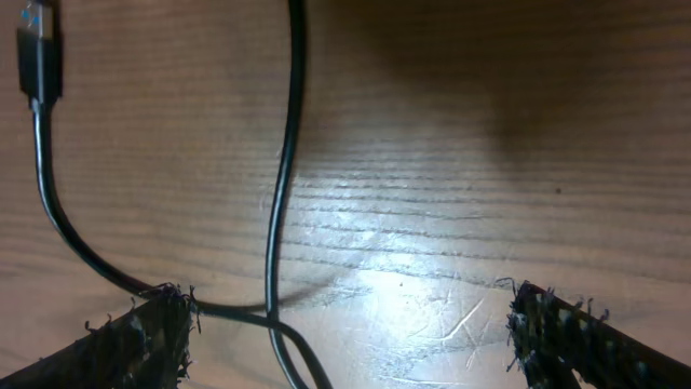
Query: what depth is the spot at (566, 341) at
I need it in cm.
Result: 7.5
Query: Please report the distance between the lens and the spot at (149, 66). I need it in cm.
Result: 14.1
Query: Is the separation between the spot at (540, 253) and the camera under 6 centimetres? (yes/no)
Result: no
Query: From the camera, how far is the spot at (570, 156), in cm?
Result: 12.2
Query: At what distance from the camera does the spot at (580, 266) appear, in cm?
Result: 13.4
